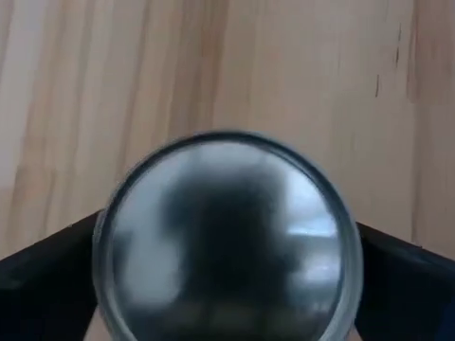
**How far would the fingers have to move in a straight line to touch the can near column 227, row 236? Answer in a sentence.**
From the end effector fingertips to the can near column 227, row 236 it is 2.9 centimeters.

